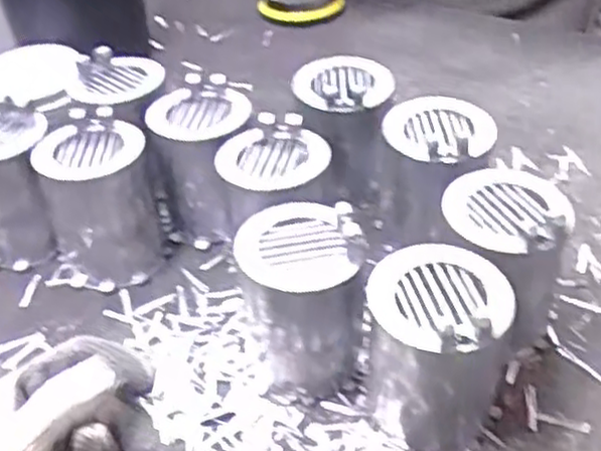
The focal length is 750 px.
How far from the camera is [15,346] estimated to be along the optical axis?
60.8cm

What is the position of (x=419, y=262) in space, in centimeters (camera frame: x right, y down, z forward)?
(7.7, 2.4, 48.9)

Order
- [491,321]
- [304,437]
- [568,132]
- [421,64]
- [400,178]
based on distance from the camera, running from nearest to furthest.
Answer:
[491,321] < [304,437] < [400,178] < [568,132] < [421,64]

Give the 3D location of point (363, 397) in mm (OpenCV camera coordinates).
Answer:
(46, 124, 543)

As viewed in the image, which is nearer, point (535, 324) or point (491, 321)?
point (491, 321)

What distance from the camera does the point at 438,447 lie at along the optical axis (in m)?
0.512

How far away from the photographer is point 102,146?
62.5 cm

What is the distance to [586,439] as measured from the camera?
0.511 m

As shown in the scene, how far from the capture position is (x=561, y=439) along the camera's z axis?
511 millimetres

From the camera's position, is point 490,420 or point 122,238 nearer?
point 490,420

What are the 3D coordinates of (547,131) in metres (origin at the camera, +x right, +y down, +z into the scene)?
(0.257, -0.098, 0.783)

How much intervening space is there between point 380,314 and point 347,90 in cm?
26.8

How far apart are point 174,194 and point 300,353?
22.8cm

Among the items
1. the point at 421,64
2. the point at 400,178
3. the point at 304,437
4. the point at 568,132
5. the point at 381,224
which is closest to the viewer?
the point at 304,437

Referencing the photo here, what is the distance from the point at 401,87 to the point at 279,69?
14.7 cm

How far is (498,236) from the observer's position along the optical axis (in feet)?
1.675

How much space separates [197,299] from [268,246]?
0.448 ft

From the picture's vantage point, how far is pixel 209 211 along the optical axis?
690 millimetres

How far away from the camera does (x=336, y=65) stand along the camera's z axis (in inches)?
27.16

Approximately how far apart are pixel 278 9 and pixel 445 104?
439mm

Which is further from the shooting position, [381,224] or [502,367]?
[381,224]

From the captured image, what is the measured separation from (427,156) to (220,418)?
25.1 cm

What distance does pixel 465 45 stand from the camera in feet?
2.934
